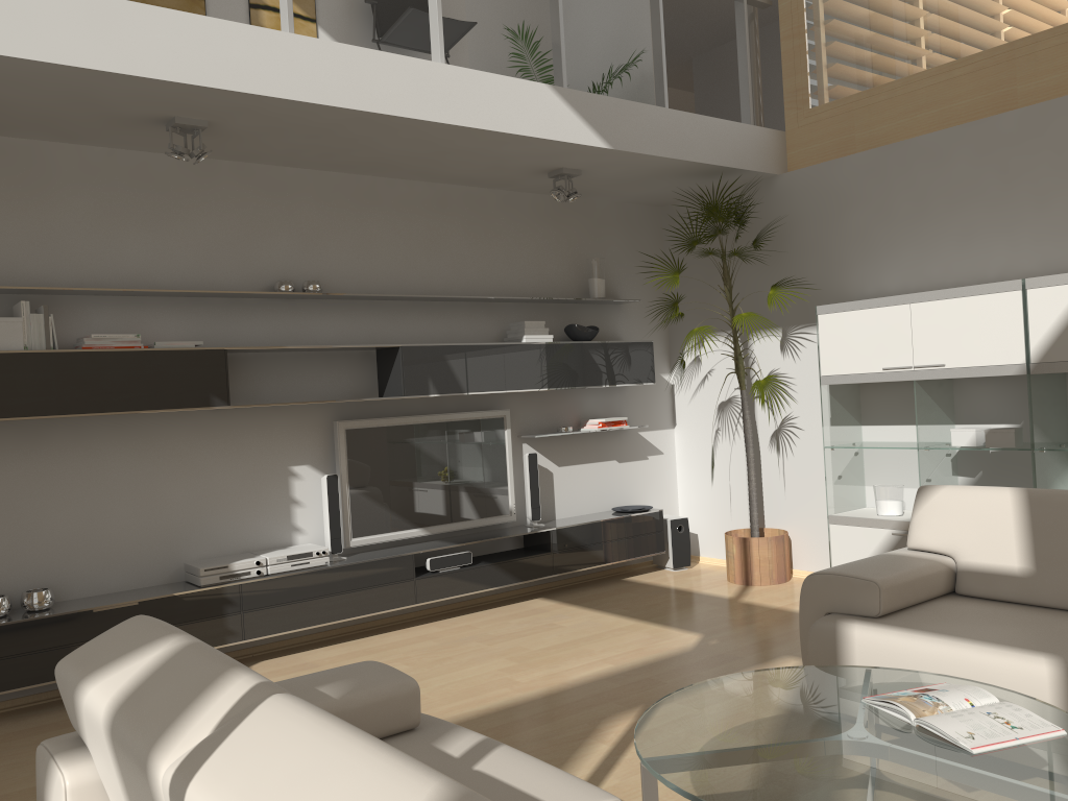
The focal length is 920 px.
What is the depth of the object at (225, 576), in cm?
482.6
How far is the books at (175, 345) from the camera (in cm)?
469.1
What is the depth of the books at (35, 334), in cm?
431.5
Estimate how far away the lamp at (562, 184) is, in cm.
574.8
